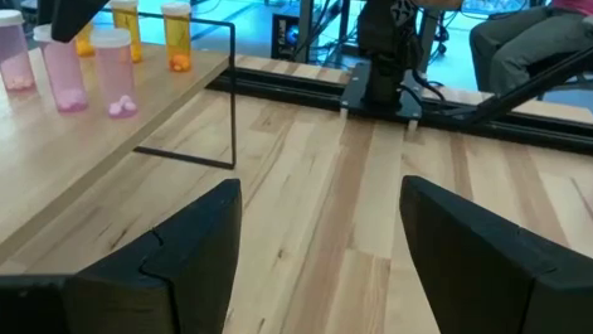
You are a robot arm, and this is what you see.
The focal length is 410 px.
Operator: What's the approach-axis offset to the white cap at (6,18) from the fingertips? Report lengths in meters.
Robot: 0.218 m
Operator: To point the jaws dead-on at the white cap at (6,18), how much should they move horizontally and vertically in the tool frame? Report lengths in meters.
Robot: Left: 0.221 m, up: 0.027 m
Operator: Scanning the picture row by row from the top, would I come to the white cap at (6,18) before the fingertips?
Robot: Yes
